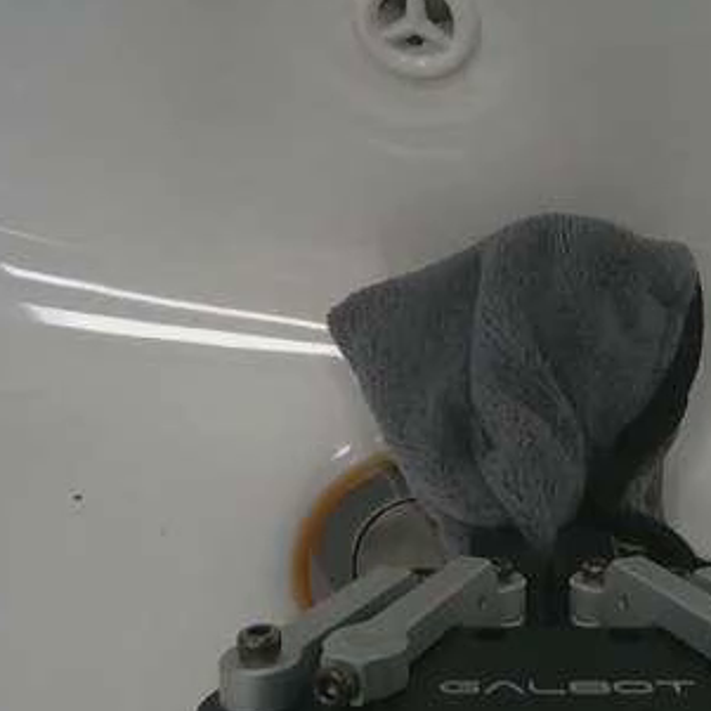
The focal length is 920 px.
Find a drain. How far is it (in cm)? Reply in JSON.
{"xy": [414, 20], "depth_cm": 21.4}
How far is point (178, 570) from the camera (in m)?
0.247
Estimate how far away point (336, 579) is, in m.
0.242
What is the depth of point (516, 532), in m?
0.180
